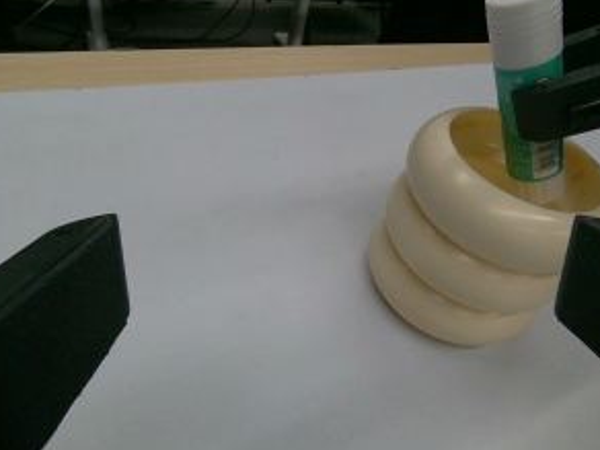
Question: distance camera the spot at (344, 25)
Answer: It's roughly 2130 millimetres from the lens.

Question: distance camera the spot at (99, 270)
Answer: It's roughly 75 millimetres from the lens.

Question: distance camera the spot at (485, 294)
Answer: It's roughly 205 millimetres from the lens.

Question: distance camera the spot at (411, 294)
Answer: It's roughly 231 millimetres from the lens.

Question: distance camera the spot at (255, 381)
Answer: It's roughly 211 millimetres from the lens.

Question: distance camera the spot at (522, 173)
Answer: It's roughly 197 millimetres from the lens.

